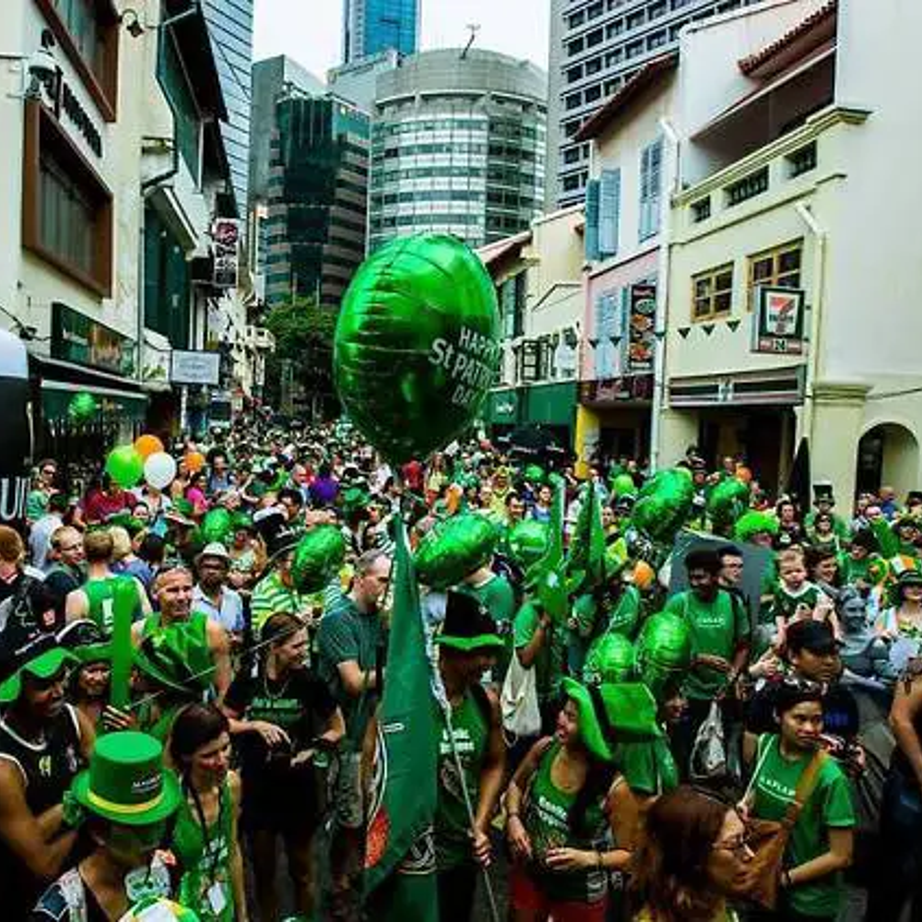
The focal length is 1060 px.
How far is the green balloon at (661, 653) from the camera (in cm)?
490.6
